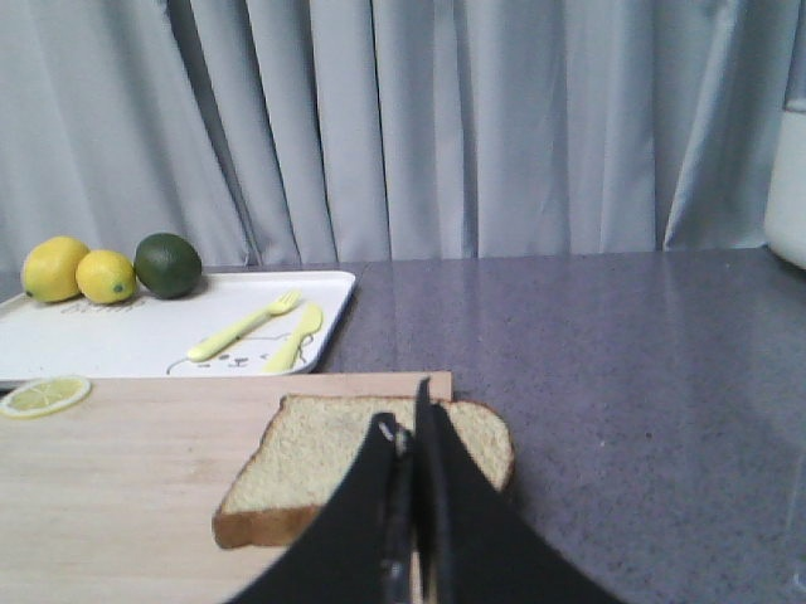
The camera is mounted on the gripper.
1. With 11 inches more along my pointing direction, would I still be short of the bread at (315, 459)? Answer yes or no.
No
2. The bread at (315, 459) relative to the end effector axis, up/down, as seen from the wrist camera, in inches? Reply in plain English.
5.2 inches down in the wrist view.
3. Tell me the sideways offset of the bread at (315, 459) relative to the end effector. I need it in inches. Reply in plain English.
Around 1.9 inches to the left.
